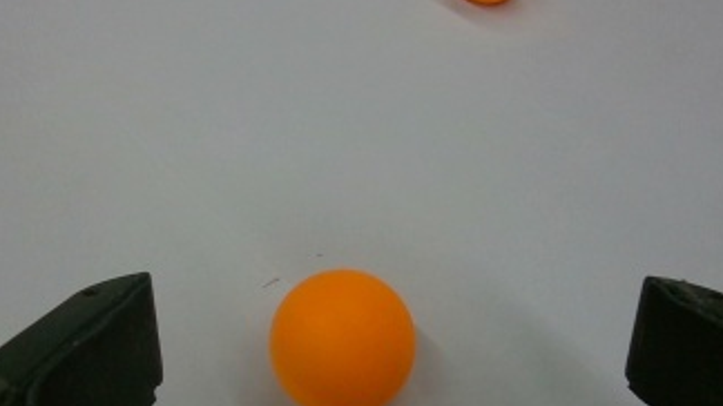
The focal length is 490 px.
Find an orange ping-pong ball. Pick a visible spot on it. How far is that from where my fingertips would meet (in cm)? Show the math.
Where the fingertips would meet: pixel (390, 288), depth ≈ 11.2 cm
Orange ping-pong ball: pixel (344, 329), depth ≈ 11.6 cm
Forward = object depth - fingertip depth = 11.6 - 11.2 = 0.4 cm
Right of the fingertips ≈ -1.1 cm
Down from the fingertips ≈ 1.0 cm
Distance = sqrt(forward^2 + right^2 + down^2) = sqrt(0.4^2 + (-1.1)^2 + 1.0^2) = 1.5 cm
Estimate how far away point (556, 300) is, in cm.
16.6
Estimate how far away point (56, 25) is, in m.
0.226
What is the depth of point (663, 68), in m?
0.242
